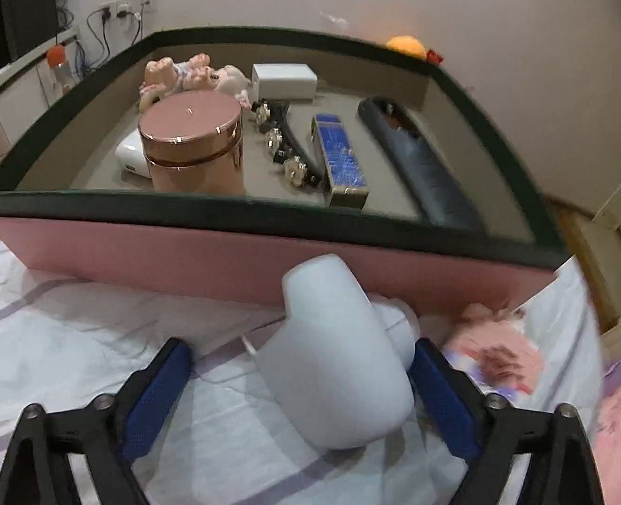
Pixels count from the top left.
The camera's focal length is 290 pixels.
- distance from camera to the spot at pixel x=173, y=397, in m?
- It's about 0.086 m away.
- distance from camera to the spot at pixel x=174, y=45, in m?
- It's about 0.205 m away.
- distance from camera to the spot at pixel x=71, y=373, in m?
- It's about 0.084 m away.
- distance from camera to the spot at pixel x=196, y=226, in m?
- It's about 0.081 m away.
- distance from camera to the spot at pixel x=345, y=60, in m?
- It's about 0.230 m away.
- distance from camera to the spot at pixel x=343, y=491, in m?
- It's about 0.081 m away.
